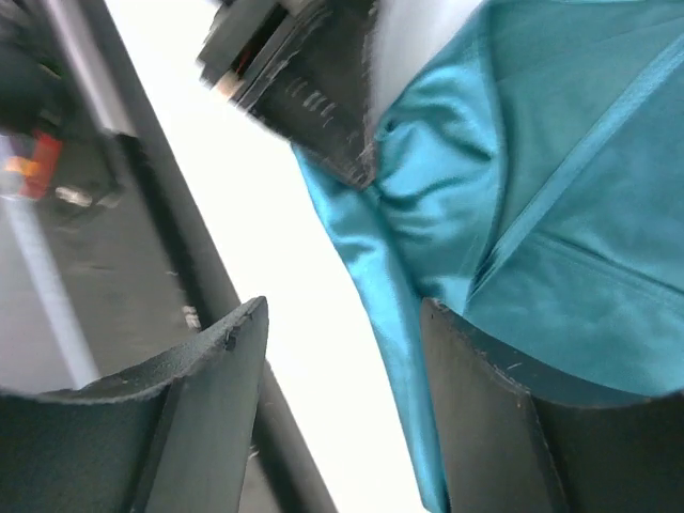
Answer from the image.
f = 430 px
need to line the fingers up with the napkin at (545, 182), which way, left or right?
Right.

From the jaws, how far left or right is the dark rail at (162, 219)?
Left: 12.2cm.

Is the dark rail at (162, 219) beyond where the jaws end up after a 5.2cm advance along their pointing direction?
Yes.

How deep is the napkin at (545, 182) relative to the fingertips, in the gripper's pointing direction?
7.6cm.

